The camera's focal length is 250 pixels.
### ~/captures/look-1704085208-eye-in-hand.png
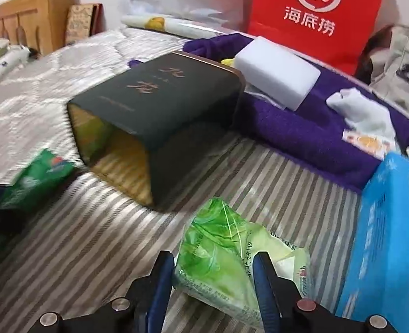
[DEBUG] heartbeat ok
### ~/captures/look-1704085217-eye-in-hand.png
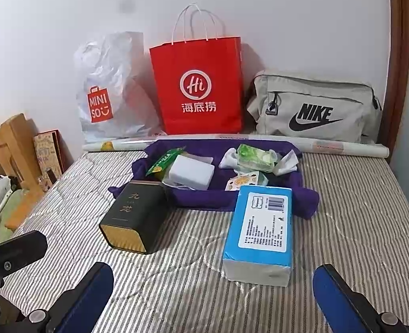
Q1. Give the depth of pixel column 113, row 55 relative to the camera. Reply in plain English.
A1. The distance from the camera to pixel column 113, row 55 comes out to 597 millimetres.

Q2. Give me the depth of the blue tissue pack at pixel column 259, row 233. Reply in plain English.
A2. The camera depth at the blue tissue pack at pixel column 259, row 233 is 322 millimetres.

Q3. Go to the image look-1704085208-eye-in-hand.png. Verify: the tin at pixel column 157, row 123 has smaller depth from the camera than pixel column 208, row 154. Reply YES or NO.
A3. YES

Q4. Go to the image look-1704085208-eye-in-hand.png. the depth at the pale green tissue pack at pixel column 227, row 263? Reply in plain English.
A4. The camera sees the pale green tissue pack at pixel column 227, row 263 at a depth of 112 millimetres.

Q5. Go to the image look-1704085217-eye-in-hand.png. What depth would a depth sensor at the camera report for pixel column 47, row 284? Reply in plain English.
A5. Relative to the camera, pixel column 47, row 284 sits at a depth of 337 millimetres.

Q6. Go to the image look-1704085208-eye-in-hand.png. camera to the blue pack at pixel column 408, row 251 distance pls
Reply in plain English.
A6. The distance from the camera to the blue pack at pixel column 408, row 251 is 93 millimetres.

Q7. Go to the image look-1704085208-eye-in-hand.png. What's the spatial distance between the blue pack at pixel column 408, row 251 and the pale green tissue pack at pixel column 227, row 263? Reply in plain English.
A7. The real-world distance between the blue pack at pixel column 408, row 251 and the pale green tissue pack at pixel column 227, row 263 is approximately 101 millimetres.

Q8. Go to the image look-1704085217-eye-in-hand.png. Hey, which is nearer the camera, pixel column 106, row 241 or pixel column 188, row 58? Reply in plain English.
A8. Between pixel column 106, row 241 and pixel column 188, row 58, the one more in the foreground is pixel column 106, row 241.

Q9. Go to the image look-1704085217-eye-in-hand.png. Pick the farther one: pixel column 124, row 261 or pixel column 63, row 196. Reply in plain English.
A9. Between pixel column 124, row 261 and pixel column 63, row 196, the more distant from the lens is pixel column 63, row 196.

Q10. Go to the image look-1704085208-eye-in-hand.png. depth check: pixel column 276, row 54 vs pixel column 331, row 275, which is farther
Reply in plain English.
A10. Of pixel column 276, row 54 and pixel column 331, row 275, the one sitting further away is pixel column 276, row 54.

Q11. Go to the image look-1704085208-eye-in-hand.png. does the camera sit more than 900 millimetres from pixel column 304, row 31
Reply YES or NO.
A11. NO

